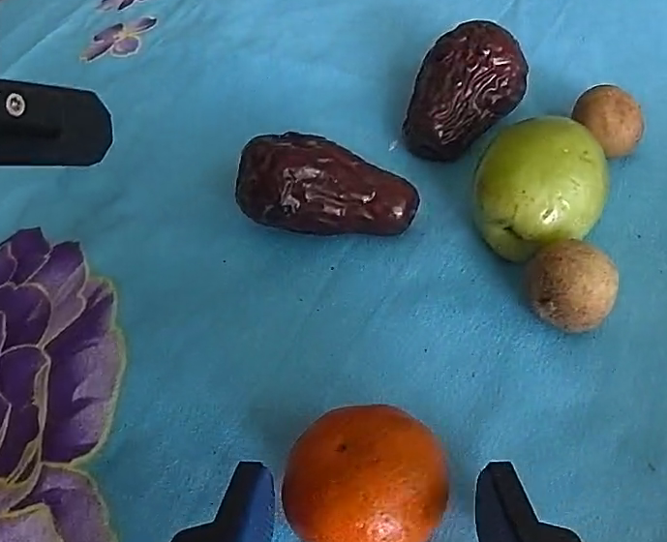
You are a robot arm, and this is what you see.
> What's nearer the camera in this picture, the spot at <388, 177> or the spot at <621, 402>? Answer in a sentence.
Of the spot at <621, 402> and the spot at <388, 177>, the one nearer the lens is the spot at <621, 402>.
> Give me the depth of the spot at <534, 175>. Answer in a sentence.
The camera sees the spot at <534, 175> at a depth of 151 millimeters.
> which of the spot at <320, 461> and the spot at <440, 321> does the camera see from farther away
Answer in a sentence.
Comparing the spot at <320, 461> with the spot at <440, 321>, the object at greater depth is the spot at <440, 321>.
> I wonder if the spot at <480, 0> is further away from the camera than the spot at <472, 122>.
Yes
